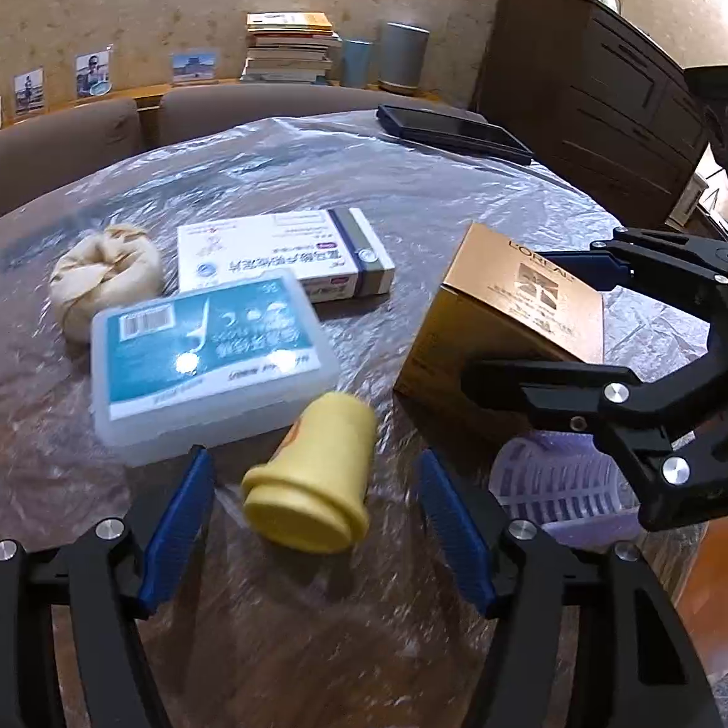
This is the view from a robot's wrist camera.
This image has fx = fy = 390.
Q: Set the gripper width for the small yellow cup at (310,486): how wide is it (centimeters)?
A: 3.2
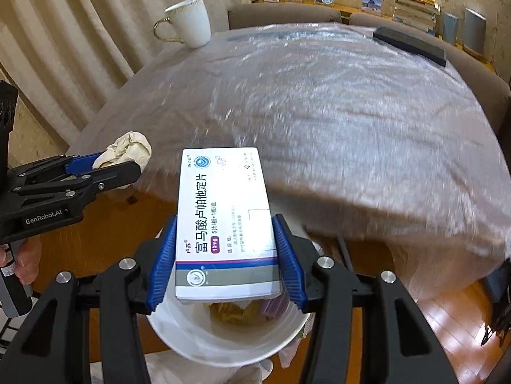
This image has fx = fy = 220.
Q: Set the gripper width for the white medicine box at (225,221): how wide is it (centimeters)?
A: 4.6
